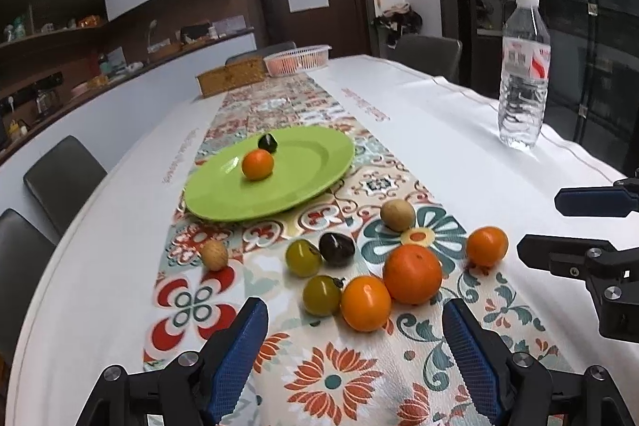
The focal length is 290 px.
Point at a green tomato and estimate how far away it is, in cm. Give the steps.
Position in the image: (322, 295)
Opposite edges: (318, 316), (325, 275)
Size in the image = sqrt((325 - 318)^2 + (316 - 275)^2) = 42 px
Actual size: about 2.8 cm
Distance = focal length * actual size / size in the image = 290 * 2.8 / 42 = 19.3 cm
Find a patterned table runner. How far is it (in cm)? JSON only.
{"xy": [339, 382], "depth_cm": 15.4}
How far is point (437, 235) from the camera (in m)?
0.238
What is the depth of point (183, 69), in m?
1.497
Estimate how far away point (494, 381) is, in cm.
6.5
